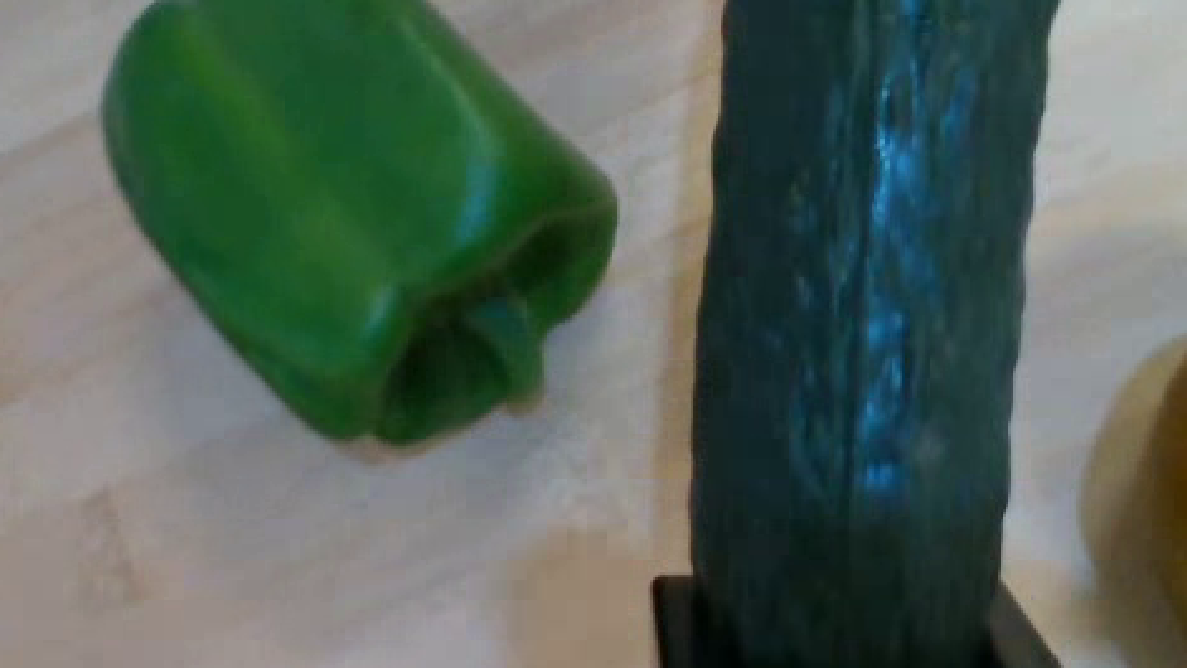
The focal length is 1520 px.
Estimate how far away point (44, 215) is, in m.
0.311
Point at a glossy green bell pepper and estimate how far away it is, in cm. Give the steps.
Location: (361, 210)
Edge pixels: (162, 1), (537, 385)
Size in the image = sqrt((537 - 162)**2 + (385 - 1)**2) = 537 px
Physical size ~ 9.3 cm
Distance from the camera = focal length * physical size / size in the image = 1520 * 9.3 / 537 = 26.3 cm
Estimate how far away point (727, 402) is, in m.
0.157
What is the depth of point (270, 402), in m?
0.299
